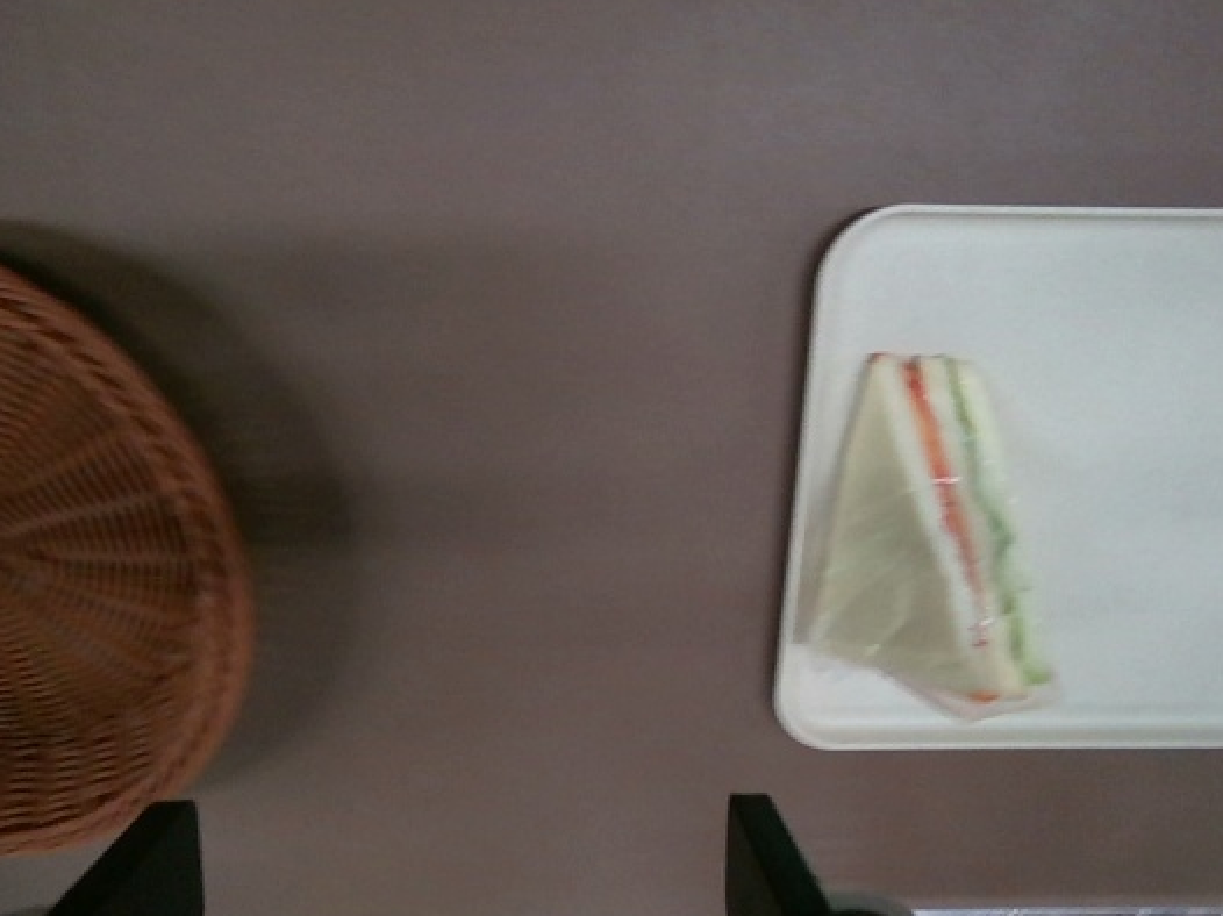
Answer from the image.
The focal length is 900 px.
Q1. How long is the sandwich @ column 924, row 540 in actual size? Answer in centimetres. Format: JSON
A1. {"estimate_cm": 16.4}

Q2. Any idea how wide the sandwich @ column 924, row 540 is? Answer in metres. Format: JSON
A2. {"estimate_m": 0.087}

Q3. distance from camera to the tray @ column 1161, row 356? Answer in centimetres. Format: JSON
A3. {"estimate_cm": 39.5}

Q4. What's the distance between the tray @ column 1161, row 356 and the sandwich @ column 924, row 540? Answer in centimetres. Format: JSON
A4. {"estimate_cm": 12.8}

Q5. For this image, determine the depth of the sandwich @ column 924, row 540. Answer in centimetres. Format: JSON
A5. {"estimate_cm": 41.9}

